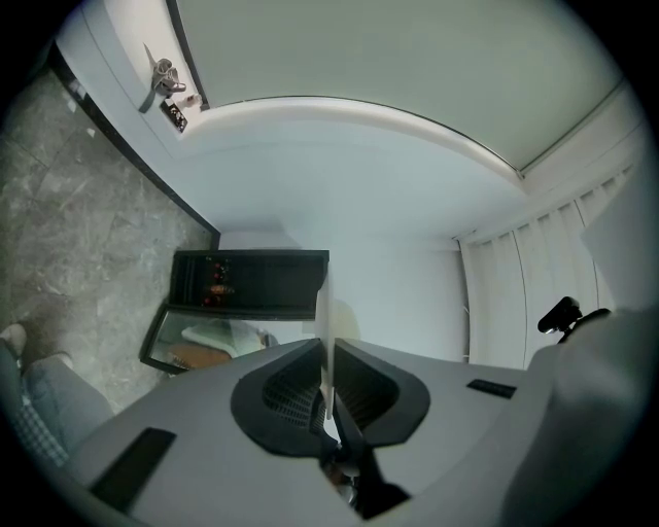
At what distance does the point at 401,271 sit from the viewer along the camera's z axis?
1.413m

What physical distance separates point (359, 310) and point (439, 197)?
1050mm

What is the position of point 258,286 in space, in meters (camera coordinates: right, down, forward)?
(-0.467, 0.168, 1.022)

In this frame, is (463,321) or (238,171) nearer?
(238,171)

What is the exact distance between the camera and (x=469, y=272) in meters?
1.402

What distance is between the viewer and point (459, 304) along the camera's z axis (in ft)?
4.730

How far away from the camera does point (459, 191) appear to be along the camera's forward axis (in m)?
0.760

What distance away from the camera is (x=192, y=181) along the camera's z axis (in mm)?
592

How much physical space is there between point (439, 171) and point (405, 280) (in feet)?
3.345

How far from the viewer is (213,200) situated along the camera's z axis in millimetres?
765

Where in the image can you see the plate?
(323, 309)

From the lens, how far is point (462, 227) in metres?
1.246

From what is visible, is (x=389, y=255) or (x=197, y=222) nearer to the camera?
(x=197, y=222)

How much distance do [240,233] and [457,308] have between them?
234.4cm

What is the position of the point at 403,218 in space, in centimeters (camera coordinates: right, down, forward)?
(58.9, -33.7, 110.8)

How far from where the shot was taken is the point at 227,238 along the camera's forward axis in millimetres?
1170

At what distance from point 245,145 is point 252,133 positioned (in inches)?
2.61

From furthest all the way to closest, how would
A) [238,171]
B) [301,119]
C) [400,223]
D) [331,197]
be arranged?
[400,223] > [331,197] > [238,171] > [301,119]
